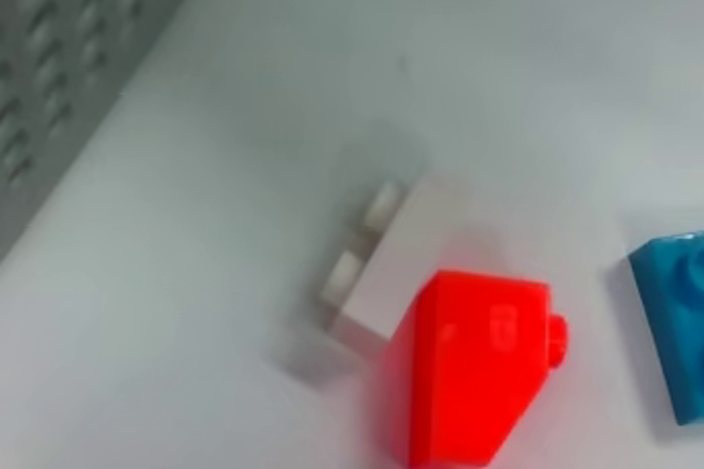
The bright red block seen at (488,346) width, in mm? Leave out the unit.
21
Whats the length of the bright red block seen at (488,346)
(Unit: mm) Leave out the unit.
30
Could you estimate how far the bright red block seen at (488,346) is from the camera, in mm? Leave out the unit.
200
